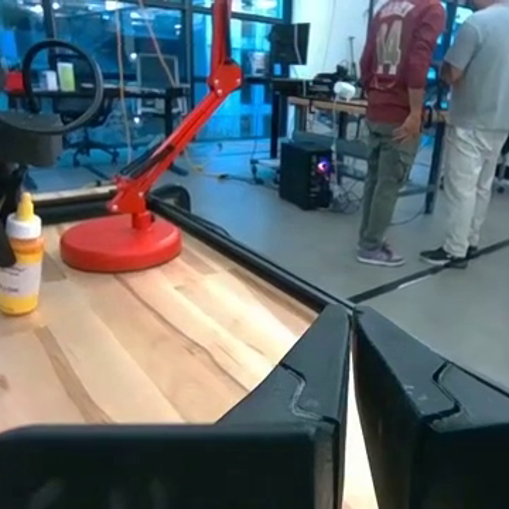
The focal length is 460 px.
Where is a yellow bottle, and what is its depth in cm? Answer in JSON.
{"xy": [20, 276], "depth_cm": 43.2}
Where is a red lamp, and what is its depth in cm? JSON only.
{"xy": [129, 241], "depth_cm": 58.1}
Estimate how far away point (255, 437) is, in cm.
3.6
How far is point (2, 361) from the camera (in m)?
0.379
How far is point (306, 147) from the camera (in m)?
3.330
